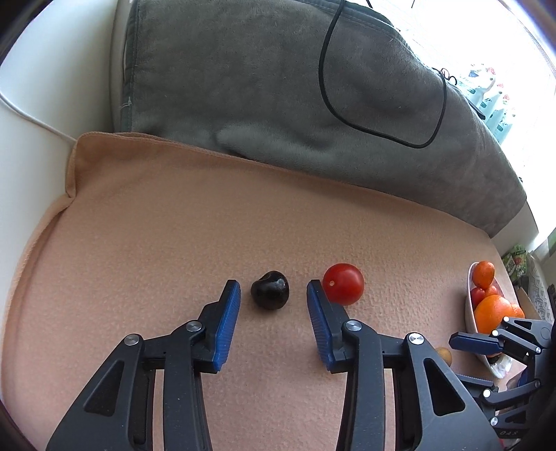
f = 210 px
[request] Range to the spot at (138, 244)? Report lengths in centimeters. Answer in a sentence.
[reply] The range from the camera to the spot at (138, 244) is 13.5 cm.
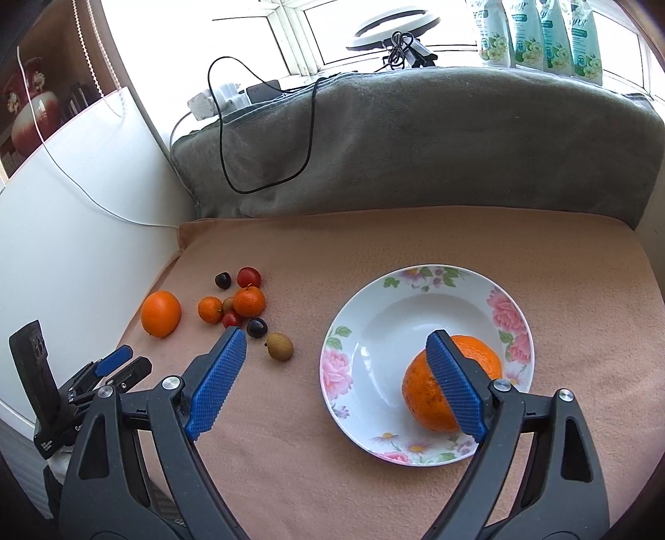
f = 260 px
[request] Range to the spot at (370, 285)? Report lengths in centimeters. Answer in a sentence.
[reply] The range from the camera to the spot at (370, 285) is 24.8 cm.
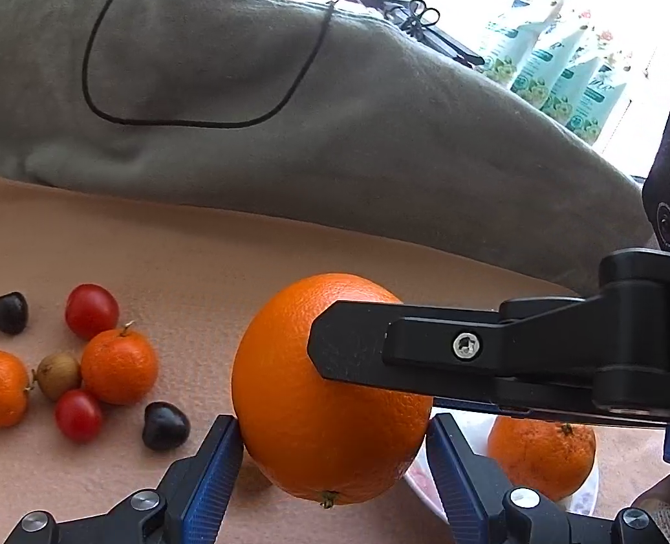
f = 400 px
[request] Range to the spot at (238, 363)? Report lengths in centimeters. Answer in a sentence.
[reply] The range from the camera to the spot at (238, 363) is 11.0 cm.
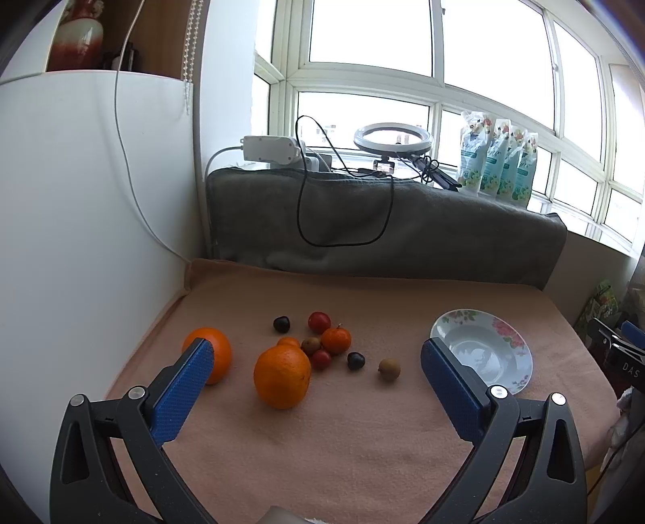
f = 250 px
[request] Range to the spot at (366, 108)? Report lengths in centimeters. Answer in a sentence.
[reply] The range from the camera to the spot at (366, 108) is 99.9 cm.
